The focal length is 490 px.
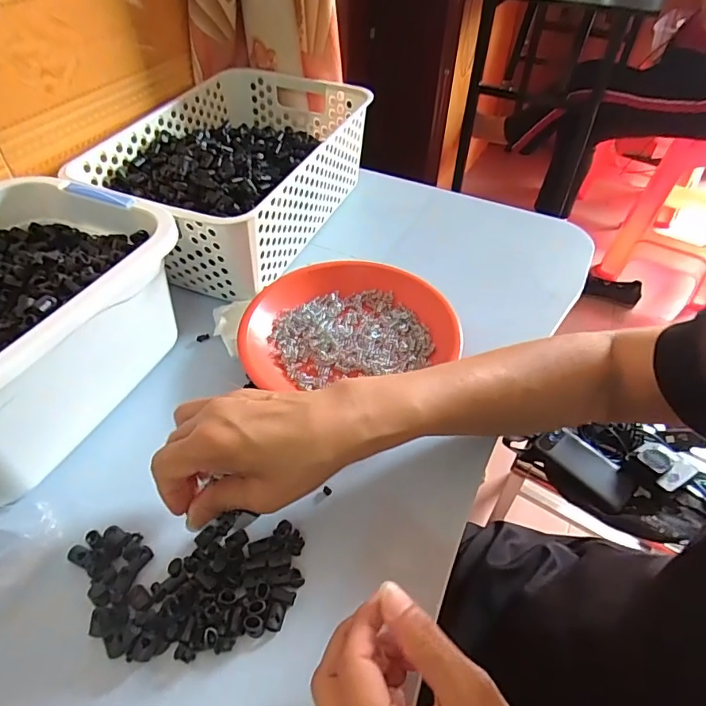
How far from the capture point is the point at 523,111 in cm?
141.3

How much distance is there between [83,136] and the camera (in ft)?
1.603

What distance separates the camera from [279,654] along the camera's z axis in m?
0.290

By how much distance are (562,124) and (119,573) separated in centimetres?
159.9

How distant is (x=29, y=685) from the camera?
0.902 ft

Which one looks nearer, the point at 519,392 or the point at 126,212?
the point at 519,392

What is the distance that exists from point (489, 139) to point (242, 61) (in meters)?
1.366

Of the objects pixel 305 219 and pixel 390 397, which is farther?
pixel 305 219

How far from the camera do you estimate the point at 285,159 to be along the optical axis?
53.4 centimetres

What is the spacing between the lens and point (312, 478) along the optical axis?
0.957 ft

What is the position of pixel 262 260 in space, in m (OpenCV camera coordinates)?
(-0.087, -0.089, 0.475)

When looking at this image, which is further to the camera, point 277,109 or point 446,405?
point 277,109

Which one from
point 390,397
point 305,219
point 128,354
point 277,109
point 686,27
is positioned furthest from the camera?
point 686,27

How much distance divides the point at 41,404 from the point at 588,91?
147.5 cm

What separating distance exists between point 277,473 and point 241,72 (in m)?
0.543

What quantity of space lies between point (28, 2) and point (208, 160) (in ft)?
0.587

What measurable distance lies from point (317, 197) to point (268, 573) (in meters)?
0.380

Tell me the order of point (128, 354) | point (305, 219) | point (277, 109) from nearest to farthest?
point (128, 354) < point (305, 219) < point (277, 109)

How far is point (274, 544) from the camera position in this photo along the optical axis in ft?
1.083

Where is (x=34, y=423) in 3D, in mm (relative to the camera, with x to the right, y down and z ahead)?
(-215, 47, 334)

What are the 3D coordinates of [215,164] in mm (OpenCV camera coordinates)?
(-138, -189, 494)

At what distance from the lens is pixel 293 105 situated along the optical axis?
2.058ft

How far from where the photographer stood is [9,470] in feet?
1.077
